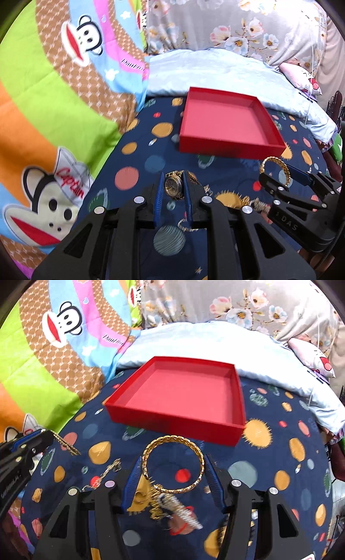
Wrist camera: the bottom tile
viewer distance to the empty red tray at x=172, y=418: 199 millimeters
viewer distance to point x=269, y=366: 370 millimeters
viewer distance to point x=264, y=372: 328 millimeters
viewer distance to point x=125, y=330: 521 millimeters
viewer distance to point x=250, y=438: 215 millimeters
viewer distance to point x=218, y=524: 130 millimeters
